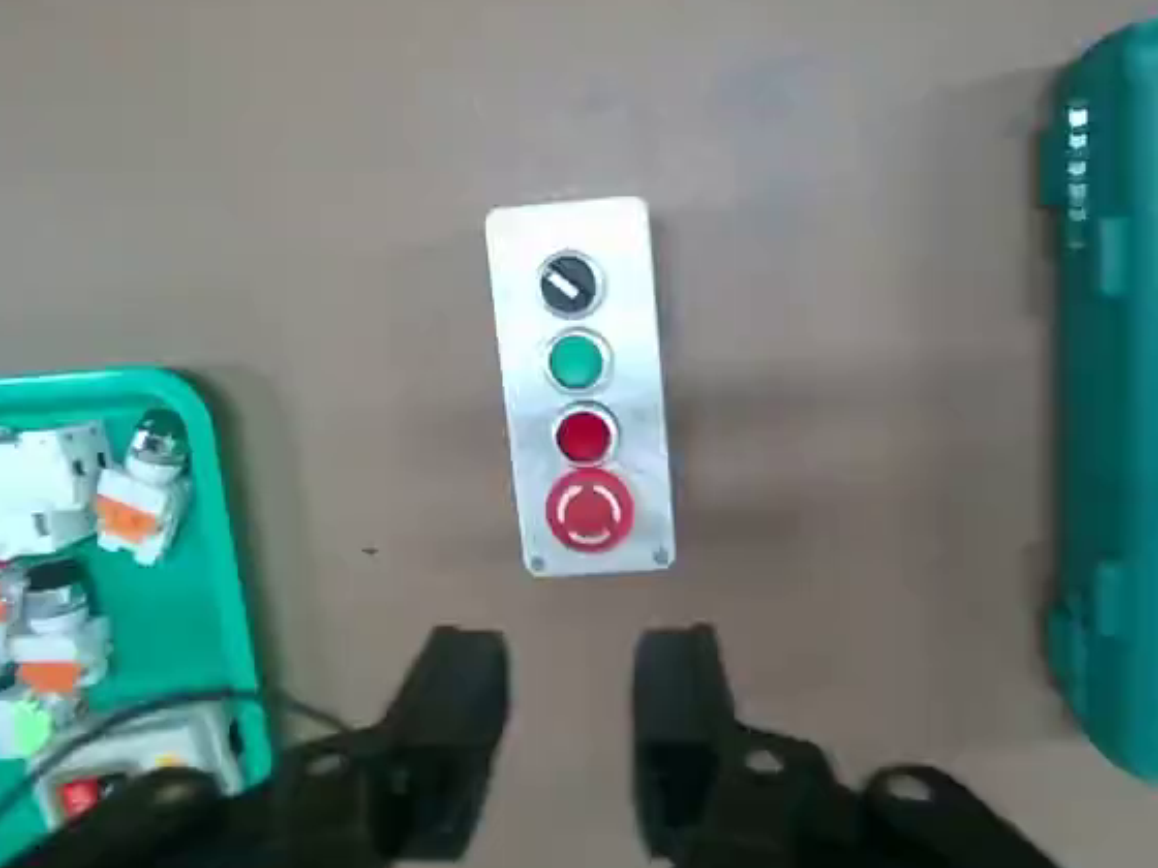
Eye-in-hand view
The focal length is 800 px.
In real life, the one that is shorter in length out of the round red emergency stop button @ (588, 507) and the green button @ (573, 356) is the green button.
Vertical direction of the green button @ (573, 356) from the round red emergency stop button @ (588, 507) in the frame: up
